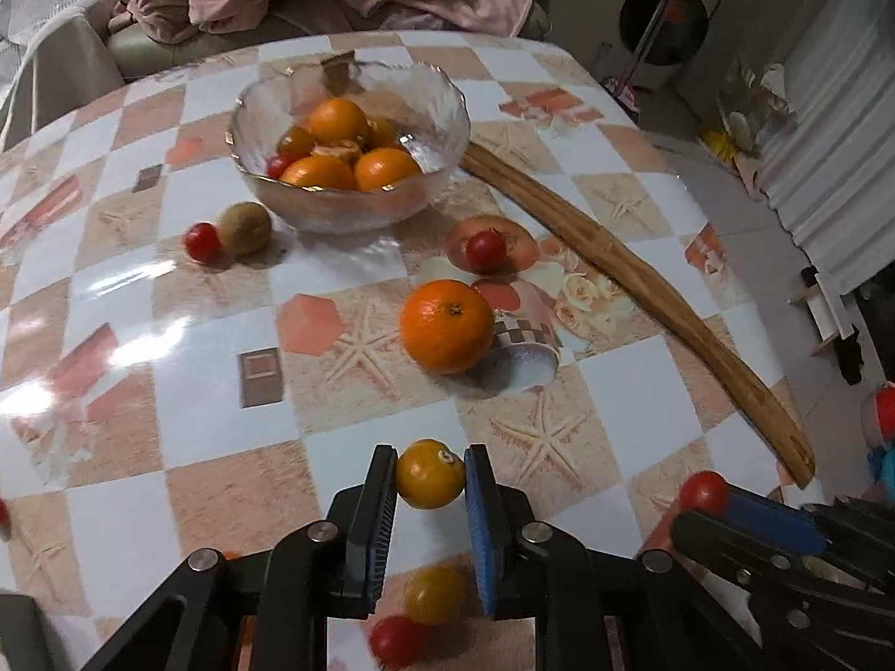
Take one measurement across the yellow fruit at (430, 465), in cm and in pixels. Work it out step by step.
Real size ≈ 2.2 cm
Edge pixels: (430, 439), (430, 510)
Size in pixels = 510 - 439 = 71 px
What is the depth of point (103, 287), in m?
0.161
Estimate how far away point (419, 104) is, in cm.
20.5
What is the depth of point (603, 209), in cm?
23.2
